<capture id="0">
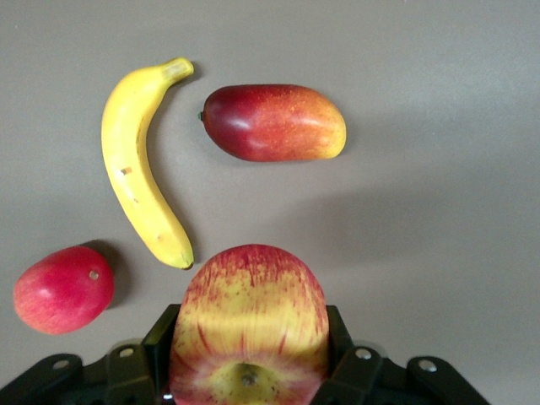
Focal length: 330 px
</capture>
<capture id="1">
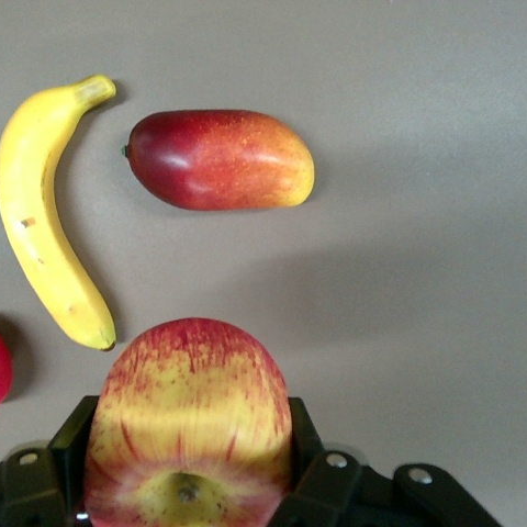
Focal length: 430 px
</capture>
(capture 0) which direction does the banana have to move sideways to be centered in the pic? Right
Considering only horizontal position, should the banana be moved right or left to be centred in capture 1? Right
